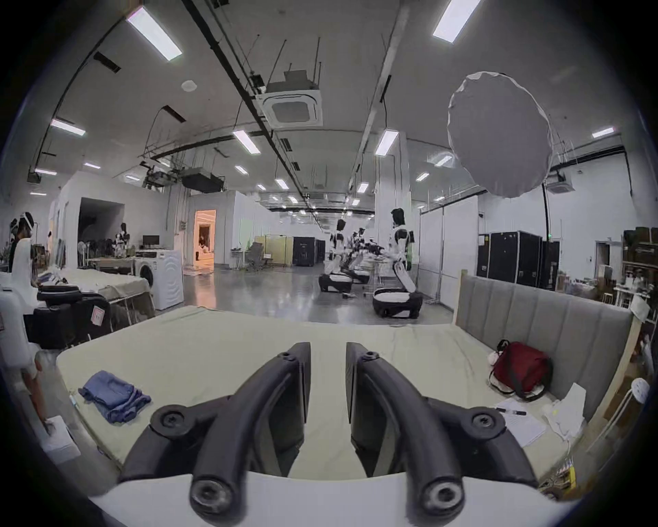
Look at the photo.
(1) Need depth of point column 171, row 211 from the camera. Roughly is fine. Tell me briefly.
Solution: 5.9 meters or so.
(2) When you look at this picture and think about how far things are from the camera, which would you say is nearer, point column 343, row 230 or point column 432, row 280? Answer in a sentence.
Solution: The nearer one is point column 432, row 280.
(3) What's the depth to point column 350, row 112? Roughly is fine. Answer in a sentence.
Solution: The camera is 4.7 meters from point column 350, row 112.
